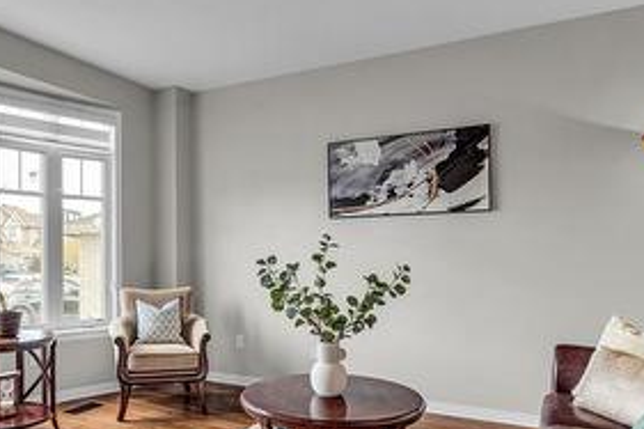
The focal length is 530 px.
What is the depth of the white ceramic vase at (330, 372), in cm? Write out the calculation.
Edges: (328, 341), (328, 397)
Physical size ≈ 25.5 cm
Size in pixels = 397 − 341 = 56 px
Distance = focal length × physical size / size in pixels = 530 × 25.5 / 56 = 241.3 cm
